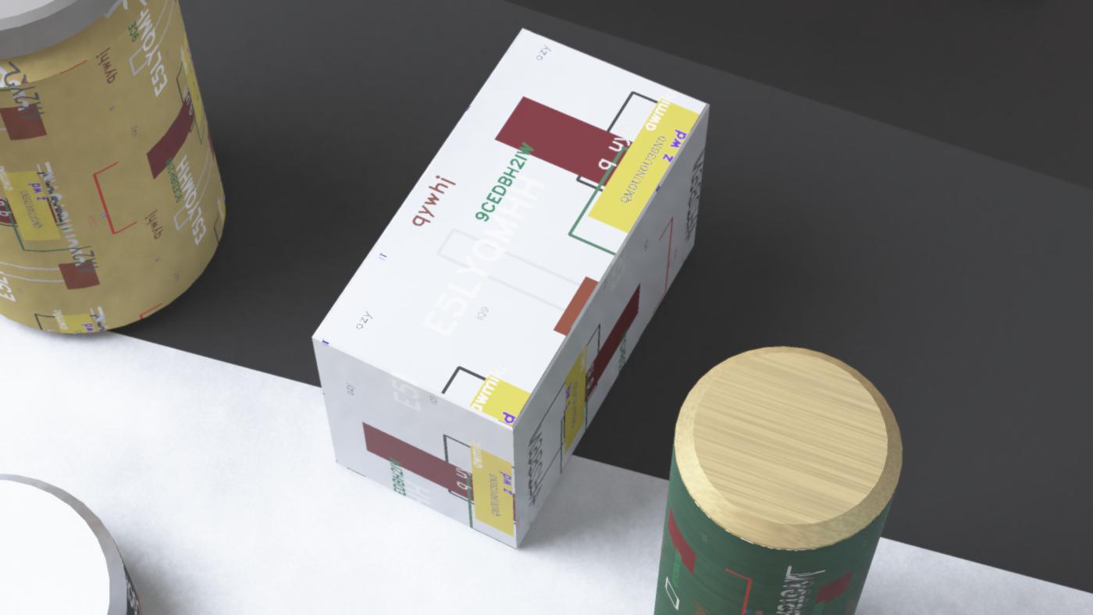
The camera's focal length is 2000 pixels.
Looking through the camera, the box located at (x=513, y=286) is about 0.553 meters away.
Relative to the camera, the point at (x=168, y=134) sits at a depth of 0.578 meters.
The distance from the camera to the point at (x=656, y=214) is 0.582 meters.
By my estimate, the point at (x=551, y=275) is 0.554 meters from the camera.
The Euclidean distance from the box located at (x=513, y=286) to the point at (x=656, y=214) measures 0.055 meters.
By my estimate, the point at (x=1069, y=204) is 0.661 meters from the camera.
